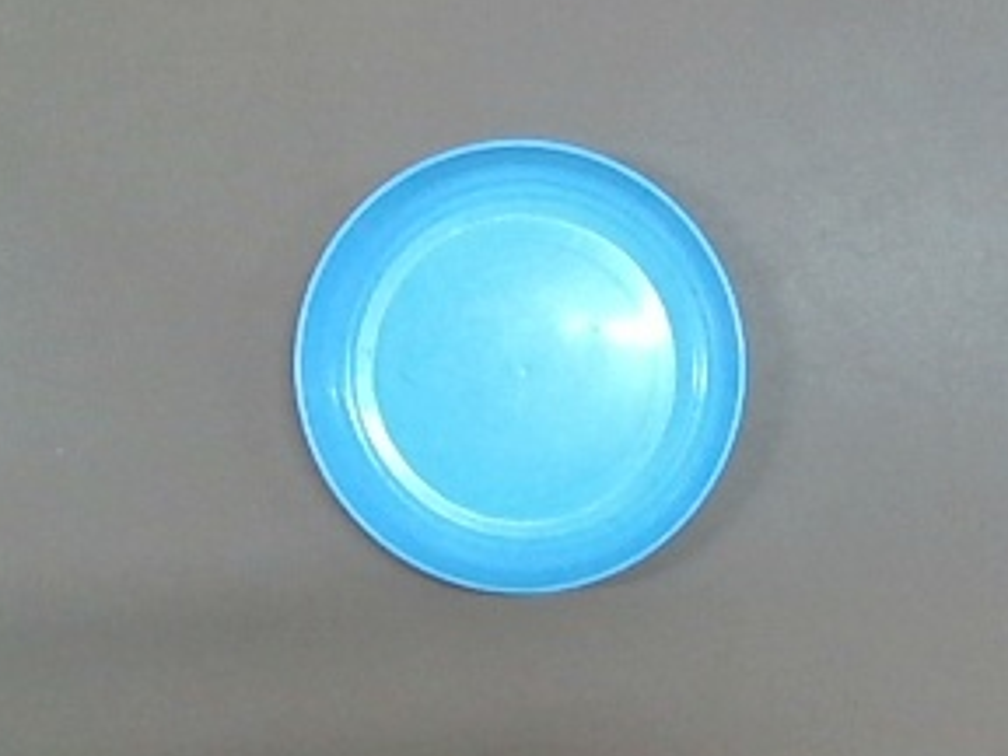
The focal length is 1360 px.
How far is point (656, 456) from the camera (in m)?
0.605
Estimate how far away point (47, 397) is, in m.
0.614
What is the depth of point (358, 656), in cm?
62.5
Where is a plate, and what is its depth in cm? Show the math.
Location: (519, 365)
Opposite edges: (519, 141), (519, 593)
Size in the image = 593 - 141 = 452 px
Real size ≈ 19.7 cm
Depth = focal length × real size / size in the image = 1360 × 19.7 / 452 = 59.3 cm
